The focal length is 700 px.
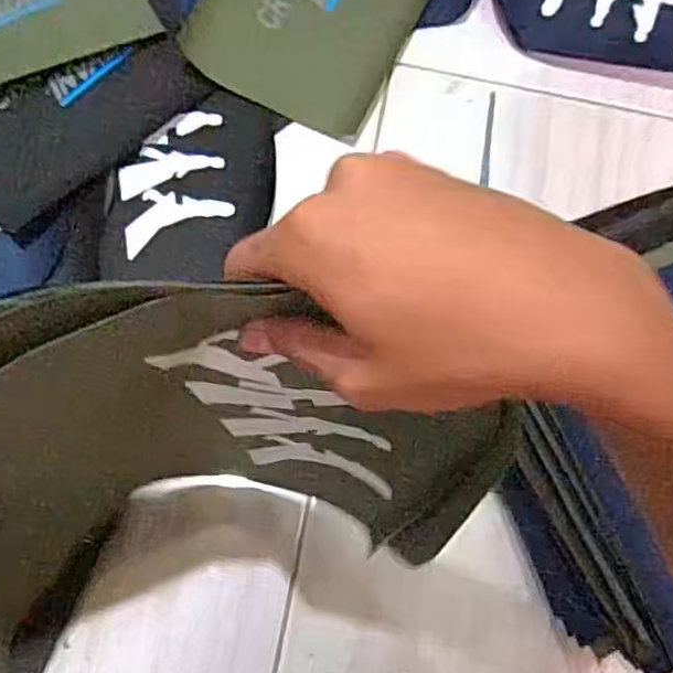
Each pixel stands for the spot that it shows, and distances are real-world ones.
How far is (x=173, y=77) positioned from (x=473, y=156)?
0.29 meters

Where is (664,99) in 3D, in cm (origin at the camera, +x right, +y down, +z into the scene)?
(30.5, -21.6, 73.8)

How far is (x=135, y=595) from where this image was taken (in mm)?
519

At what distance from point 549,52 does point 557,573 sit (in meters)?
0.49

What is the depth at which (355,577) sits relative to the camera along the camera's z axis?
551mm

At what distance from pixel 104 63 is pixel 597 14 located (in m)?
0.48

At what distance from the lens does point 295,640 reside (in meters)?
0.52

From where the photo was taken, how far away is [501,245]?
8.55 inches

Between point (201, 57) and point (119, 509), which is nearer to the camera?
point (119, 509)

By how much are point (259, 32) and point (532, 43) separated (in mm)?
261

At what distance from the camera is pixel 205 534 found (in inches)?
21.34

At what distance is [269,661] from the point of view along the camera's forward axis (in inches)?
20.30

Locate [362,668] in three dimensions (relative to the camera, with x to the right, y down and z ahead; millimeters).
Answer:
(20, 260, 524)

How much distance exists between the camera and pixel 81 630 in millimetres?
501

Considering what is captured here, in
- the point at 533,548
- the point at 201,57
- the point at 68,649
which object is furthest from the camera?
the point at 201,57

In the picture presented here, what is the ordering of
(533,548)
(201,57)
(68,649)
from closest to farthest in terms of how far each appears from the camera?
(68,649) < (533,548) < (201,57)

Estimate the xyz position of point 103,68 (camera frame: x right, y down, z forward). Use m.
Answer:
(-0.219, -0.243, 0.672)

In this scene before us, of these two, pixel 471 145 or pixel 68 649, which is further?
pixel 471 145

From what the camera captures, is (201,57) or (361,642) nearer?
(361,642)

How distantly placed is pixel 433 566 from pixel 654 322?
383 mm

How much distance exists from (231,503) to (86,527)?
0.12 metres

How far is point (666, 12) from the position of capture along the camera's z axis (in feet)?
2.53

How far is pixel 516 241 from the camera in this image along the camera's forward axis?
0.22 meters
